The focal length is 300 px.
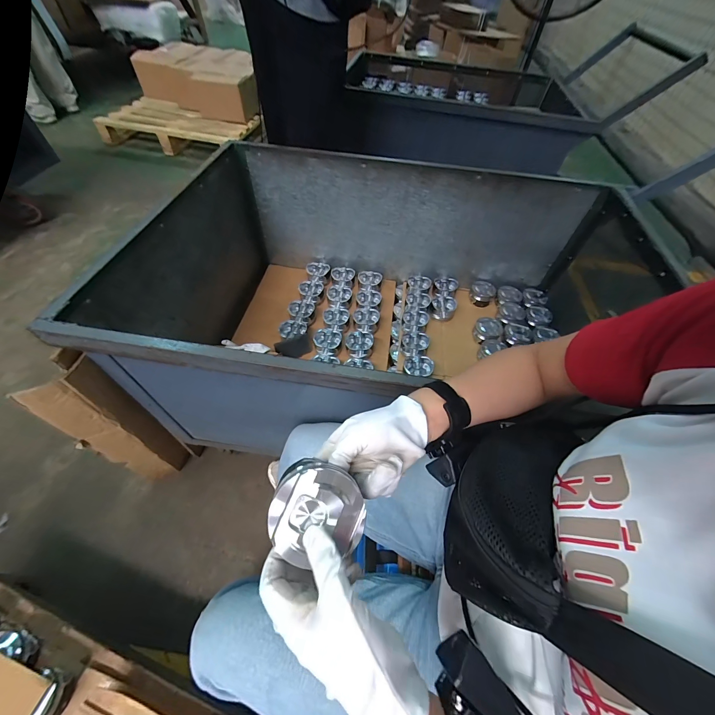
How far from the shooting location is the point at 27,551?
78.3 centimetres

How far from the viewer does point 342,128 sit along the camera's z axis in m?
1.234

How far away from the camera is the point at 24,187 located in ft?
5.021

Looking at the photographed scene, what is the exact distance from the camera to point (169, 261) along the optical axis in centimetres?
69.6

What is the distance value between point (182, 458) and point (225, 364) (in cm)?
70.2

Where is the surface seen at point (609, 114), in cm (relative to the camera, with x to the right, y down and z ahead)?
(104.7, -101.2, 126.2)

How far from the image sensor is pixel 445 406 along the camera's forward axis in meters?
0.326

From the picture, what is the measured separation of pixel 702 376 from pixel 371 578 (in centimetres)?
44.8

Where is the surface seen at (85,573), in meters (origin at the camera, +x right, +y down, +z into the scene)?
(-0.717, 0.571, 0.809)

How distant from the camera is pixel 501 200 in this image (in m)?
0.843

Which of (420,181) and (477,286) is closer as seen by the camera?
(420,181)

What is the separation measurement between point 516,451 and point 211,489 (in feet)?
3.186

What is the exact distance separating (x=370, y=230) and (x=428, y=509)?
83.2cm

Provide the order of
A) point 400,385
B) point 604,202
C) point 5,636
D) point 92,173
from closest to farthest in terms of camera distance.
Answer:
point 400,385 < point 5,636 < point 604,202 < point 92,173

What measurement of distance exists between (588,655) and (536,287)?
109.7cm

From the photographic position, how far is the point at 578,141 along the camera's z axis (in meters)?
1.381

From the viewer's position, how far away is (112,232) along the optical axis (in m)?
1.690

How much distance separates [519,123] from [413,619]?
1.661 meters

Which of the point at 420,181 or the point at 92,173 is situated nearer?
the point at 420,181

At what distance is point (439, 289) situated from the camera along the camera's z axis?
3.489ft

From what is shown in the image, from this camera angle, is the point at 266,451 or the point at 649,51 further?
the point at 649,51

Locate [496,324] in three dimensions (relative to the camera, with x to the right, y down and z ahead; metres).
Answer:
(0.438, -0.104, 0.957)

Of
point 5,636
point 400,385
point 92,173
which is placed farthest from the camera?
point 92,173
